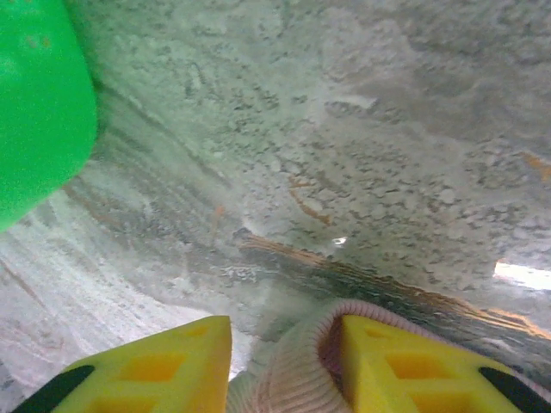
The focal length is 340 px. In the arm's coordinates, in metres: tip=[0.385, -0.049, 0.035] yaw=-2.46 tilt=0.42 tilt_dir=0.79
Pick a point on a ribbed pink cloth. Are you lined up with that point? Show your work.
Ribbed pink cloth: at (297, 380)
Where the gripper would land: (284, 334)
Error right in the image ~ 0.008 m
Error up in the image ~ -0.001 m
Image right, in the arm's axes = (cos(yaw), sin(yaw)) = (cos(-2.46), sin(-2.46)) = (-0.777, -0.630)
Image up, in the arm's axes = (-sin(yaw), cos(yaw)) = (0.630, -0.777)
Move = error right * image right + error up * image up = 0.008 * (-0.777, -0.630) + (-0.001) * (0.630, -0.777) = (-0.007, -0.004) m
Target = tip + move = (0.385, -0.049) + (-0.007, -0.004) = (0.378, -0.053) m
Length of the move = sqrt((-0.007)**2 + (-0.004)**2) = 0.008 m
Lined up (within 0.02 m)? 0.008 < 0.02, so yes
